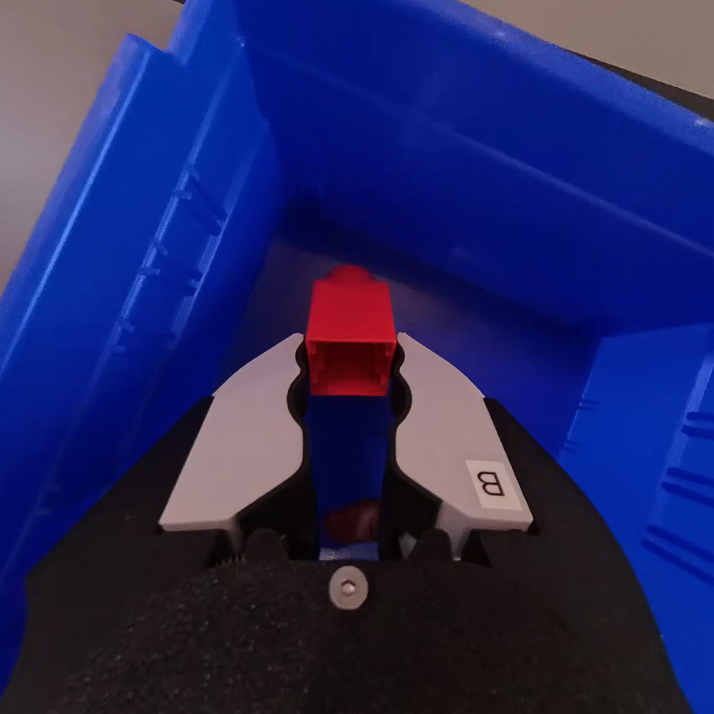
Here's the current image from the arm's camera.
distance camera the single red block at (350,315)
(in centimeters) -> Close to 12 cm.
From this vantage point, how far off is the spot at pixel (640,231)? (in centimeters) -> Depth: 11 cm.
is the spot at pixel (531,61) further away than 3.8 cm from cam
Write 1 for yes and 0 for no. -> 1
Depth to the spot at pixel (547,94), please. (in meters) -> Close to 0.08 m.
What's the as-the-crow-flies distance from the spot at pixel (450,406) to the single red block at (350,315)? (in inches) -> Around 2 in, point to point.
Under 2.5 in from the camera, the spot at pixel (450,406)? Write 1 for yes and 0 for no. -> 0
